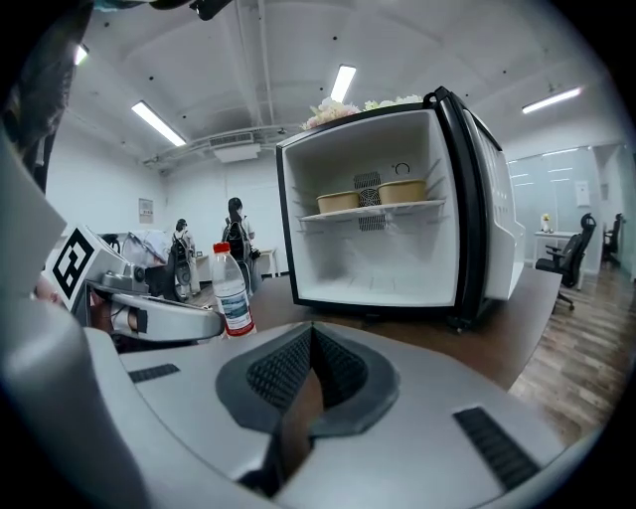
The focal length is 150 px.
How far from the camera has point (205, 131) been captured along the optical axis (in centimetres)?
223.7

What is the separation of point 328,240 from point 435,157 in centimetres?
41.0

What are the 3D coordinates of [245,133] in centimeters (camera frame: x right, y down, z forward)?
(-136.0, -227.7, 235.6)

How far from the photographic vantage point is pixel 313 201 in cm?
48.6

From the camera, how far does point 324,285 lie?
1.517 feet

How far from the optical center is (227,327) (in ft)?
0.871

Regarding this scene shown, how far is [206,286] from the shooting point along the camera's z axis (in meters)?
3.076

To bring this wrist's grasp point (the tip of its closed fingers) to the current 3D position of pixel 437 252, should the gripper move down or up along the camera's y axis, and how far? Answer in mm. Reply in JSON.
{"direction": "up", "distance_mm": 47}

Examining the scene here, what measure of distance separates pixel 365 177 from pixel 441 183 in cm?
26.8

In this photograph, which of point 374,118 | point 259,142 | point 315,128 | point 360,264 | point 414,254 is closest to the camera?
point 374,118

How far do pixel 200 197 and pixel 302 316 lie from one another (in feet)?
13.561

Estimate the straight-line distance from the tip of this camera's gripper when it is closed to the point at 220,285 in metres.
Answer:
0.231

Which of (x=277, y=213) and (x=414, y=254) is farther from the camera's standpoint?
(x=277, y=213)

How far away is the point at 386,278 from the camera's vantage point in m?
0.454

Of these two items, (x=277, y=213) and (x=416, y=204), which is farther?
(x=277, y=213)

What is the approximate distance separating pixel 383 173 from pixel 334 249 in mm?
319

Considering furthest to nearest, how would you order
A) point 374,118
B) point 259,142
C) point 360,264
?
point 259,142
point 360,264
point 374,118

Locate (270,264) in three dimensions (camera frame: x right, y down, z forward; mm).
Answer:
(-969, 327, 3177)

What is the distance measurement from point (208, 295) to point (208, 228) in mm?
1622

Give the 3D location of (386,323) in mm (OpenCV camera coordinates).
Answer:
(166, 173, 313)

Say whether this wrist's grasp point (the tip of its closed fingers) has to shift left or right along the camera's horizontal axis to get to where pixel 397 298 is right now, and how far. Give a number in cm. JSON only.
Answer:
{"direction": "right", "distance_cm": 20.2}

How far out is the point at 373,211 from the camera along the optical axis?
36.1 centimetres

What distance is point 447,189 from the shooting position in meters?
0.237

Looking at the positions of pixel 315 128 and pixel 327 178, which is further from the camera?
pixel 327 178

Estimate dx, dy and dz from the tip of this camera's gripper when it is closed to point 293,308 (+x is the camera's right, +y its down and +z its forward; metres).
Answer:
(-0.061, 0.130, 0.341)

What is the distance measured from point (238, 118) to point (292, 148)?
3.305m

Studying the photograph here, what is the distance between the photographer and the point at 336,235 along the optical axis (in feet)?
1.816
